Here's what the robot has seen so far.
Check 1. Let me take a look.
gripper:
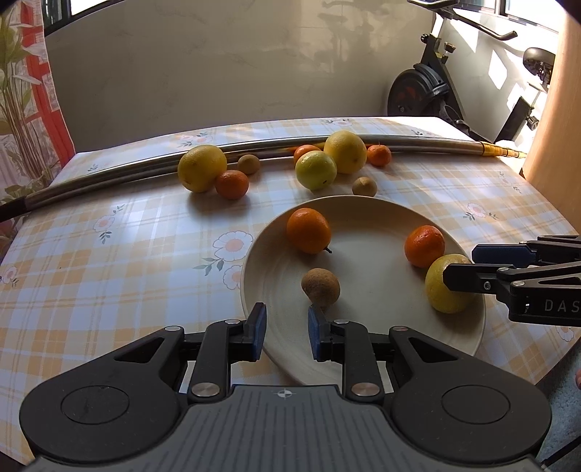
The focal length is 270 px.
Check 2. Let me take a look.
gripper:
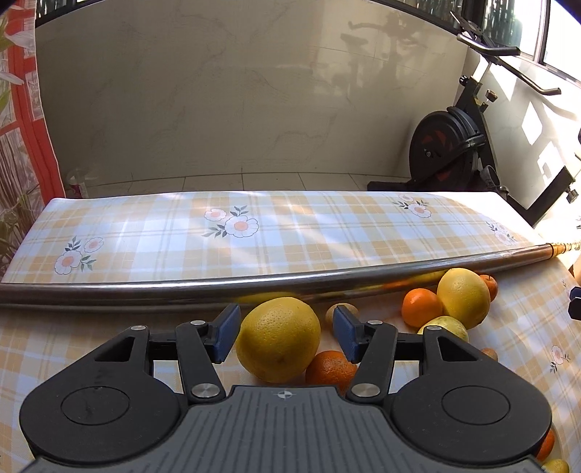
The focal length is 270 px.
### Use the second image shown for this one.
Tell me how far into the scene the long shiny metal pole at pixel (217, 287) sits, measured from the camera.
211 millimetres

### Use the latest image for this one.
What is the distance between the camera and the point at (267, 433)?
46 millimetres

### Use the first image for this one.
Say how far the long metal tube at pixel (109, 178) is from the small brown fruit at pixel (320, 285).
339 millimetres

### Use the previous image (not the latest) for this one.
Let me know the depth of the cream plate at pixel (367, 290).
216 millimetres

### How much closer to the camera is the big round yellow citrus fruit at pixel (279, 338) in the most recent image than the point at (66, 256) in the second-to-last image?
84 millimetres

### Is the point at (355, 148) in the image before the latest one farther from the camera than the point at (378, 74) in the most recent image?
no

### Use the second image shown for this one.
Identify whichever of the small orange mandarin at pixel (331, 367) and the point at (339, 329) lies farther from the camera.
the small orange mandarin at pixel (331, 367)

